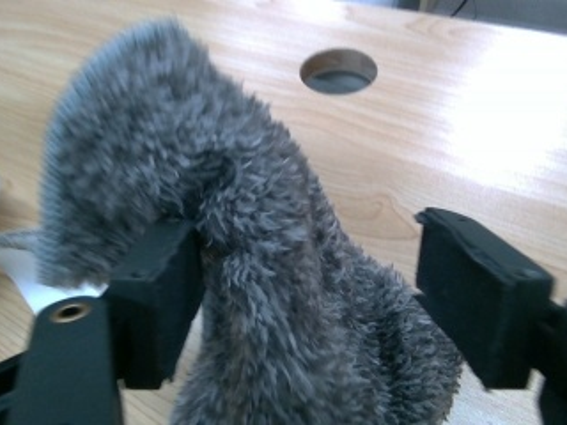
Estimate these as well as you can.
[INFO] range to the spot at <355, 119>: 22 centimeters
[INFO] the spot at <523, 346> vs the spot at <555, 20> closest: the spot at <523, 346>
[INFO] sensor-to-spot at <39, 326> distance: 6 centimeters
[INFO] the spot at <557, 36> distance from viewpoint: 25 centimeters
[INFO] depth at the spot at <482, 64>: 24 centimeters
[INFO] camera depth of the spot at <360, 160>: 20 centimeters
